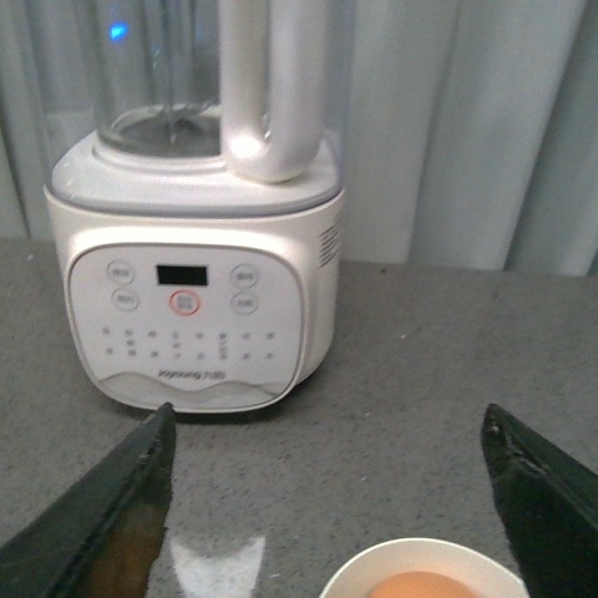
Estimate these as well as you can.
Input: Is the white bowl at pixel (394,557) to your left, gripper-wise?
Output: No
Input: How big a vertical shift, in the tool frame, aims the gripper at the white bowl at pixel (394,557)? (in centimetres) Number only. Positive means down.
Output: +15.6
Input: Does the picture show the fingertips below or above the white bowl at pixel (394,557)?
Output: Above
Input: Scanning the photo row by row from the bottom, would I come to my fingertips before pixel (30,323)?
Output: Yes
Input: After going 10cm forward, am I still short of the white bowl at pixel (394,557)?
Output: No
